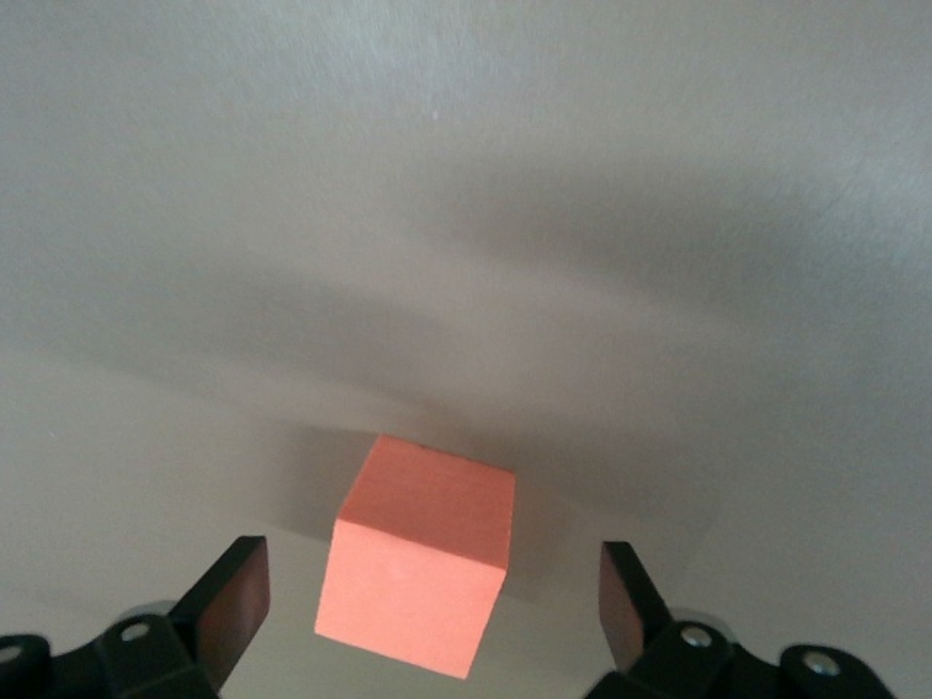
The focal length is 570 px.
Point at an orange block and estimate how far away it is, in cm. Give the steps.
Position in the image: (423, 530)
Edges: (388, 655), (448, 454)
Span in the image = √((448 − 388)² + (655 − 454)²) = 210 px
Physical span ≈ 8.1 cm
Depth = focal length × physical span ÷ span in the image = 570 × 8.1 ÷ 210 = 22.0 cm
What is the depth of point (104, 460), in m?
0.272
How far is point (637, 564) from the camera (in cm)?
13.6
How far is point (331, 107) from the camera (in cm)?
19.9
